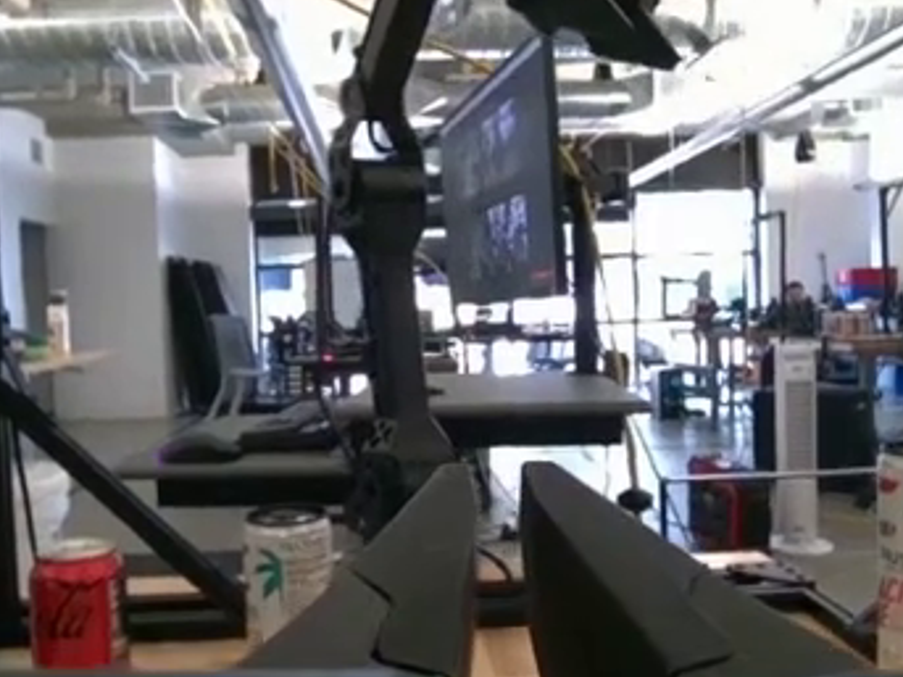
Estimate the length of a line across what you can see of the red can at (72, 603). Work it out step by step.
Actual size ≈ 6.1 cm
Opposite edges: (29, 605), (121, 601)
Apparent size = √((121 − 29)² + (605 − 601)²) = 92 px
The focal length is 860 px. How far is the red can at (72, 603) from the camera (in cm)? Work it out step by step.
Depth = focal length × actual size / apparent size = 860 × 6.1 / 92 = 57.0 cm
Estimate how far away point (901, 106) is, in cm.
524.7
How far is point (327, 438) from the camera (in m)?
1.380
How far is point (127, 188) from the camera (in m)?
5.270
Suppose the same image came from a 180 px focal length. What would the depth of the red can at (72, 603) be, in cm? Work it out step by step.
Depth = focal length × actual size / apparent size = 180 × 6.1 / 92 = 11.9 cm
